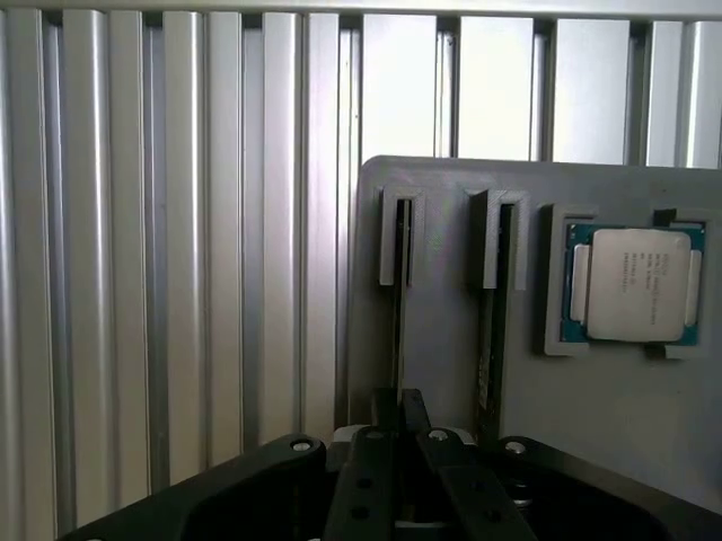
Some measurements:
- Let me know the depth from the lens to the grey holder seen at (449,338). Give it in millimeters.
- Its depth is about 177 mm.
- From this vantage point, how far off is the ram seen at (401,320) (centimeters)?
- Depth: 16.3 cm.
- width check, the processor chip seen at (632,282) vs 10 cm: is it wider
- no
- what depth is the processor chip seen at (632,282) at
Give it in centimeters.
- 16.3 cm or so.
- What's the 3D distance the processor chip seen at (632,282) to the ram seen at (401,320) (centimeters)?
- The distance is about 8.7 cm.
